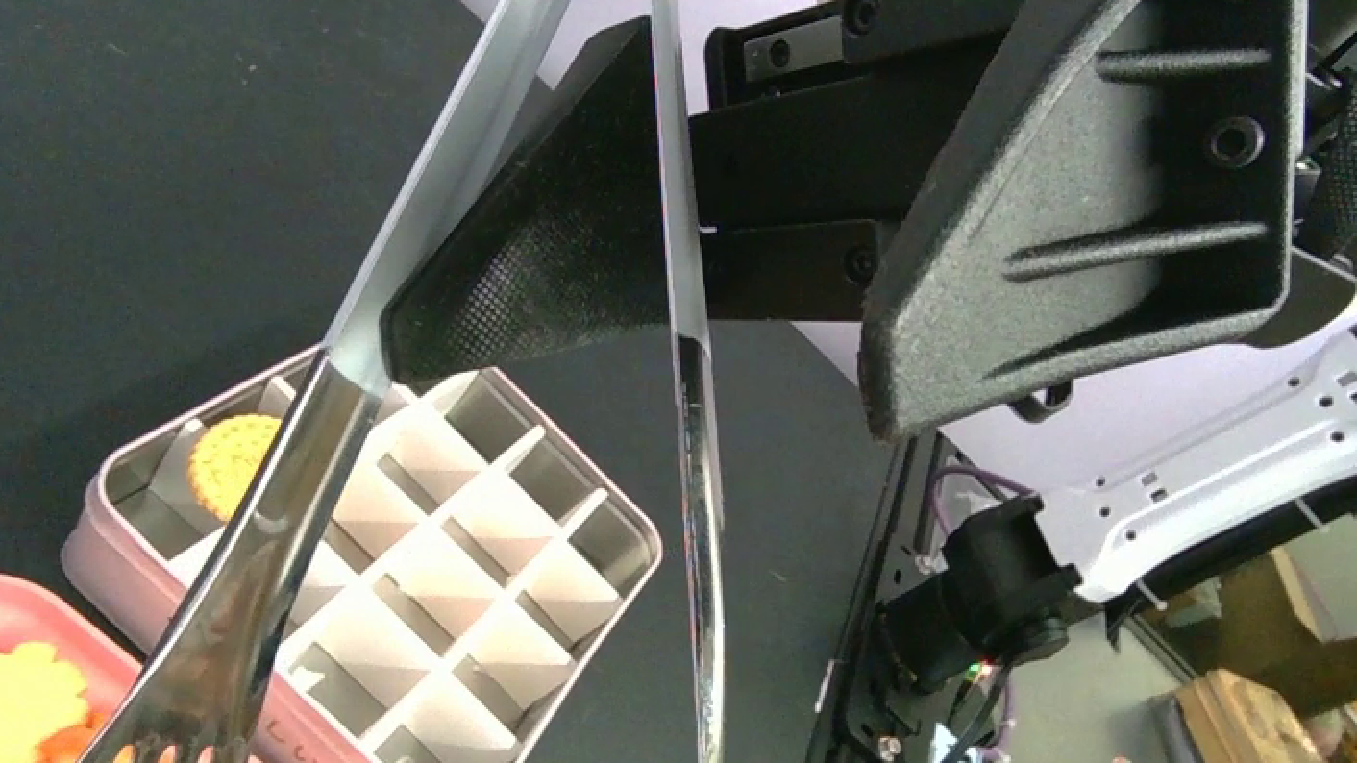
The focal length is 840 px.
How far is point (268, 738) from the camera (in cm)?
29.6
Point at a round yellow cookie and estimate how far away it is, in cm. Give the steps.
Pixel: (231, 450)
Opposite edges: (202, 503), (248, 416)
Apparent size = √((248 − 202)² + (503 − 416)²) = 98 px
True size ≈ 3.7 cm
Distance = focal length × true size ÷ apparent size = 840 × 3.7 ÷ 98 = 31.7 cm
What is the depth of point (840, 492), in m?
0.666
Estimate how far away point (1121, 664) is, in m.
0.799
